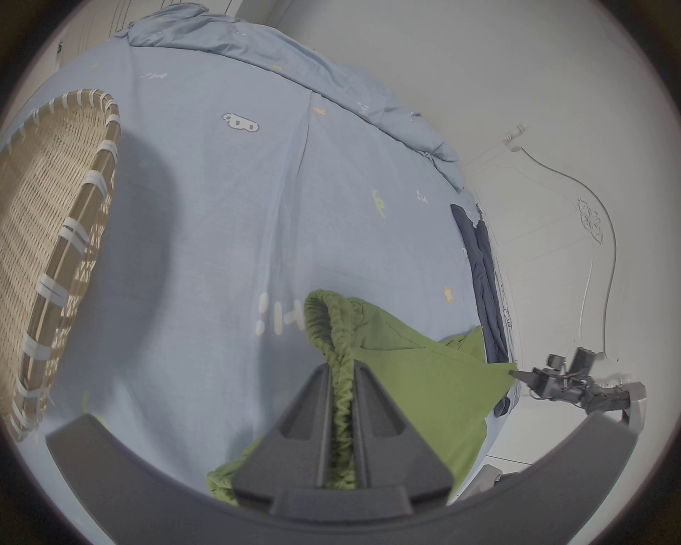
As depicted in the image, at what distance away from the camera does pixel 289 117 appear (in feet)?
0.775

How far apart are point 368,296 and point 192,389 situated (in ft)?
0.613

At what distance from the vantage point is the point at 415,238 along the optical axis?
0.319 metres

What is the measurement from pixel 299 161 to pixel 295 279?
0.159 m

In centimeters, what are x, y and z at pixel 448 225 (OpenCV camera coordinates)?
(30.4, -13.2, 46.4)

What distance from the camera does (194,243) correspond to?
4.81 inches

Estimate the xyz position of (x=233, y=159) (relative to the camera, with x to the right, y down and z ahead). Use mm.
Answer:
(-116, -122, 162)

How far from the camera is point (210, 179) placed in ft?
0.465

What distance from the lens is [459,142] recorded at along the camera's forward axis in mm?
1058

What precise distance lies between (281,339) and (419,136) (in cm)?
72.3

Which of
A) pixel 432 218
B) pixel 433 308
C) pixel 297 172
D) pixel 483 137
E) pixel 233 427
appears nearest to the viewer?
pixel 233 427

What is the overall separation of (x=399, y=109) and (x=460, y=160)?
34.33 inches

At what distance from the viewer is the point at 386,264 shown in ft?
0.810

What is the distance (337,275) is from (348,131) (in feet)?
1.054

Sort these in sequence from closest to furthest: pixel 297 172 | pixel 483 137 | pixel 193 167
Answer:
pixel 193 167, pixel 297 172, pixel 483 137

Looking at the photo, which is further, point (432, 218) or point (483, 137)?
point (483, 137)

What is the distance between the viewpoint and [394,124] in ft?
1.464

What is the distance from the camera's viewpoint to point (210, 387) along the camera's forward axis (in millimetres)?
99

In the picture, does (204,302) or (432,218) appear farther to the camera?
(432,218)

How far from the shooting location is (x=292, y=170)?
0.203 m

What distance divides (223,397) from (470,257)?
2.065 ft

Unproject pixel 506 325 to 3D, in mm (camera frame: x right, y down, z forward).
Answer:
(729, 231, 617)
